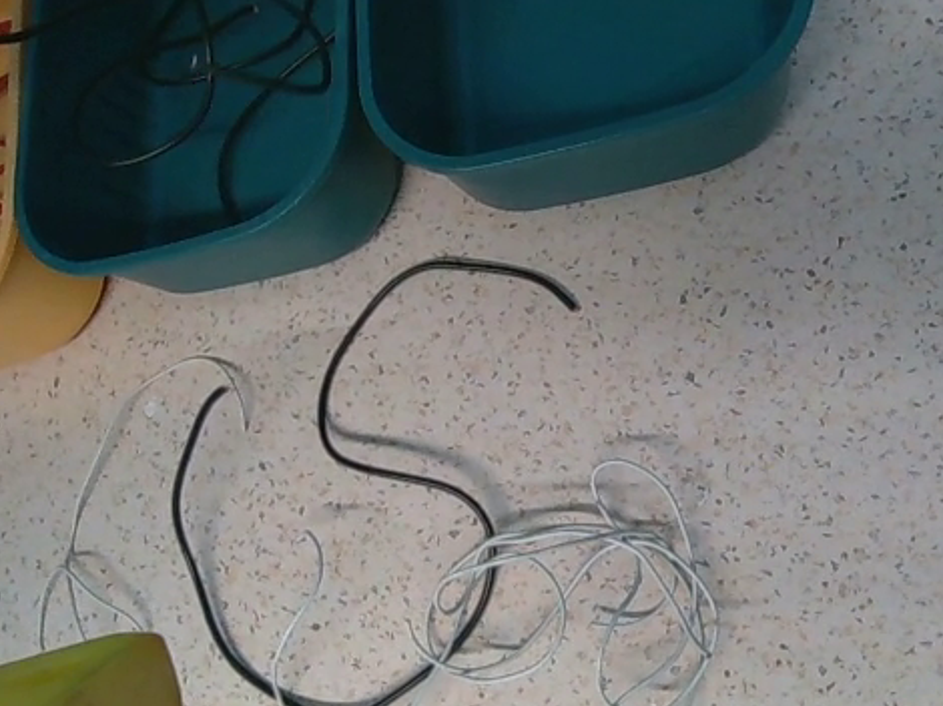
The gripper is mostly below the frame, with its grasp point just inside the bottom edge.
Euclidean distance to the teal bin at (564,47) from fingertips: 30.7 cm
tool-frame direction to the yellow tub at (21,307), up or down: down
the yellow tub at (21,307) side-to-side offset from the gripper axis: left 24.1 cm
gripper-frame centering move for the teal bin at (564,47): right 0.2 cm, then up 5.2 cm
